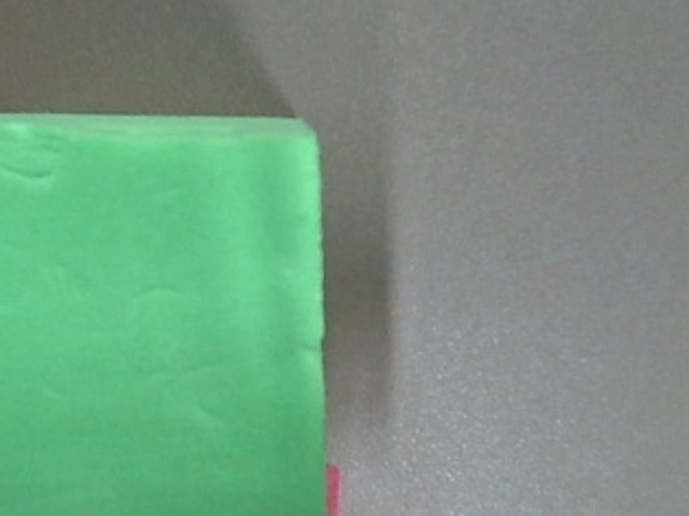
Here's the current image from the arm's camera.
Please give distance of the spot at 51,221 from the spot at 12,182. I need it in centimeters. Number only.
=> 0.7
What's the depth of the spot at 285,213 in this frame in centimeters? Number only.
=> 11.3
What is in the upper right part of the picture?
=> A plain grey surface
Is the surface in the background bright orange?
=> No, the background surface is grey.
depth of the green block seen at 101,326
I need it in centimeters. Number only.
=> 11.2
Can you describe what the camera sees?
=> A bright green, block-like object with a slightly dented surface fills the lower left of the view. It is on or above a plain grey surface, with shadows around it. A small bit of something pinkish-red shows at the bottom edge, just beside the green object.
